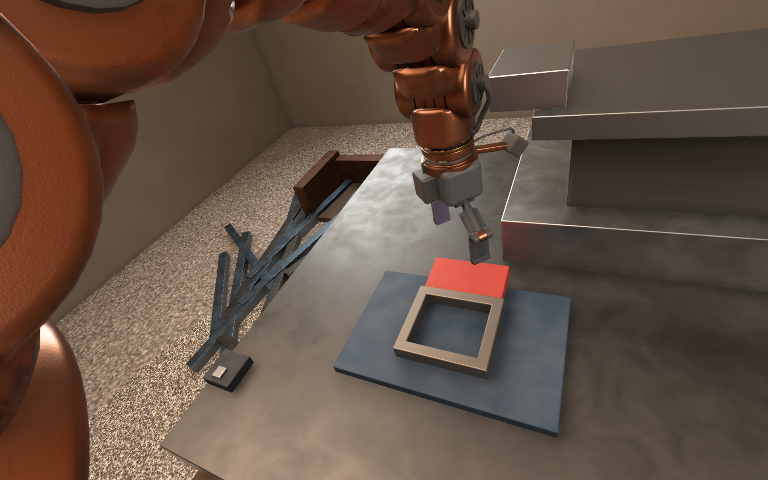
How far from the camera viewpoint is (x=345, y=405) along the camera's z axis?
1.688 ft

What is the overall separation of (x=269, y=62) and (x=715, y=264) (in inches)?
146.61

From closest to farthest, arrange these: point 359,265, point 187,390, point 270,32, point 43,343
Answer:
point 43,343 < point 359,265 < point 187,390 < point 270,32

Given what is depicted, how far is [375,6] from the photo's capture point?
0.771 ft

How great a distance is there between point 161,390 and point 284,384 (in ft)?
4.868

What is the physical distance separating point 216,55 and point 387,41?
3322 millimetres

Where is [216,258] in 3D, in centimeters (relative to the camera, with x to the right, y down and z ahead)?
(-106.0, 11.7, 239.0)

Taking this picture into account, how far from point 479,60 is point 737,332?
0.460 metres

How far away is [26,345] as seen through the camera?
0.083m

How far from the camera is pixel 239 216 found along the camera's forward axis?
2.734 metres

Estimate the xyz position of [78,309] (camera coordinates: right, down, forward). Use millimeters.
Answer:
(-1872, 426, 2313)

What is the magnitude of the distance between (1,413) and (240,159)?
11.714ft

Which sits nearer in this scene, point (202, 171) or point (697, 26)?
point (697, 26)

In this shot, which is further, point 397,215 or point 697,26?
point 697,26

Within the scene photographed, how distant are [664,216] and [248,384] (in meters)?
0.648

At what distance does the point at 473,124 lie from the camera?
43.2cm

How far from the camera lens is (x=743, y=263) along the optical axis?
485 mm

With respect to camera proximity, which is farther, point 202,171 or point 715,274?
point 202,171

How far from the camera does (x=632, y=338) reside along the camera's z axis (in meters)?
0.493

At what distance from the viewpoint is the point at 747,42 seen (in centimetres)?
52.0

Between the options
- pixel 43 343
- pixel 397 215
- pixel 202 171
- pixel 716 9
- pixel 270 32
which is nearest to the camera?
pixel 43 343

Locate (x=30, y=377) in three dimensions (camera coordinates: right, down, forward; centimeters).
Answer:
(-8.1, 3.1, 8.6)

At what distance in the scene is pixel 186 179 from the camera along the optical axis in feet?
9.551
